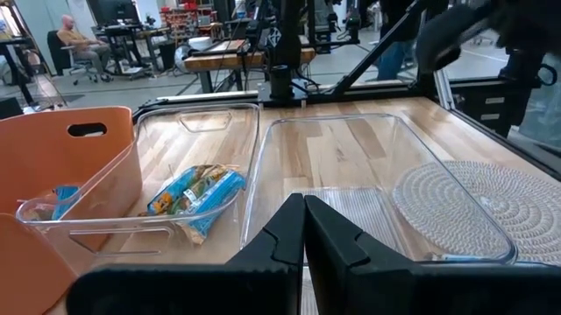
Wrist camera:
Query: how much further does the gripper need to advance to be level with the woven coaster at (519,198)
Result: 8.4 in
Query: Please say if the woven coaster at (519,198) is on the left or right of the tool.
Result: right
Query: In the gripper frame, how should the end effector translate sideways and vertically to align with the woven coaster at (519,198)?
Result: right by 11.0 in, down by 4.2 in
